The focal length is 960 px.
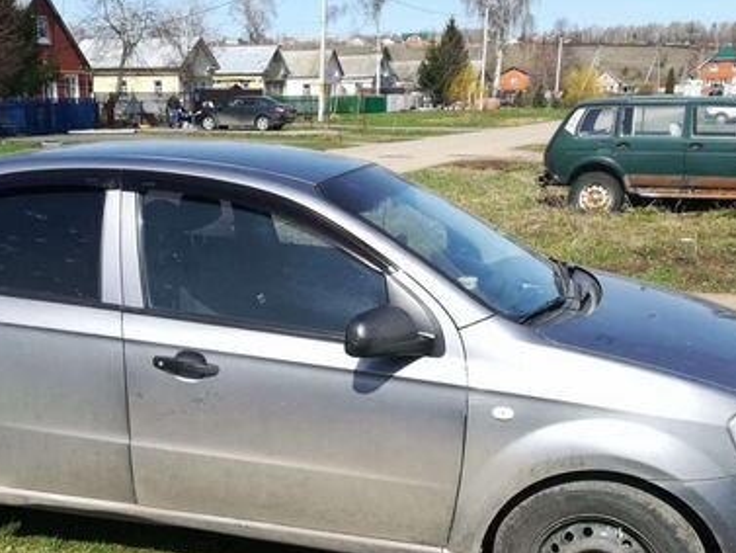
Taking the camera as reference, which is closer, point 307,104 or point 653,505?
point 653,505

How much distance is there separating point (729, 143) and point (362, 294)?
11719 mm

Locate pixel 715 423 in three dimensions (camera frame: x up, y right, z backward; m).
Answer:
(-0.46, 1.07, -3.06)

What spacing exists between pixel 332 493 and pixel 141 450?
0.73 metres

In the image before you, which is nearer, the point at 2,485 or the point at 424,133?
the point at 2,485

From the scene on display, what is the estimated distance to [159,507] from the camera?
3500mm

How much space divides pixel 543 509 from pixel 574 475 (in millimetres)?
149

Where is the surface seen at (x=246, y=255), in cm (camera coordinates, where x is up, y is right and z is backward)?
(8, -44, -345)

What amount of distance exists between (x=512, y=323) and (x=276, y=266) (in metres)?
0.84

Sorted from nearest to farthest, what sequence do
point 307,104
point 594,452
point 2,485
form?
point 594,452 < point 2,485 < point 307,104

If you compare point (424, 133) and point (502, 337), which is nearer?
point (502, 337)

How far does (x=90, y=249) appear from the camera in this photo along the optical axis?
3.52m

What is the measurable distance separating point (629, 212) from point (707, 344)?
1097cm

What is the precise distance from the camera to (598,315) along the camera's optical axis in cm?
362

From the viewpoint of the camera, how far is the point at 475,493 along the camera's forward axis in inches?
126

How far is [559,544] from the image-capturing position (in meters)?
3.21

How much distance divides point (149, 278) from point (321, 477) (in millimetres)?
951

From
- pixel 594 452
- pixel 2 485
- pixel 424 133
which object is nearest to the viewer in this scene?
pixel 594 452

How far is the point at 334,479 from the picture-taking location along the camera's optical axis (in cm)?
329

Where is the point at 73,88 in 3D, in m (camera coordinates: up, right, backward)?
(10.48, -16.46, -52.60)

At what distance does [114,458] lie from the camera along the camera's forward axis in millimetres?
3469

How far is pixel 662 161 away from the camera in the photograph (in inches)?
550

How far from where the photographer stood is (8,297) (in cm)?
352
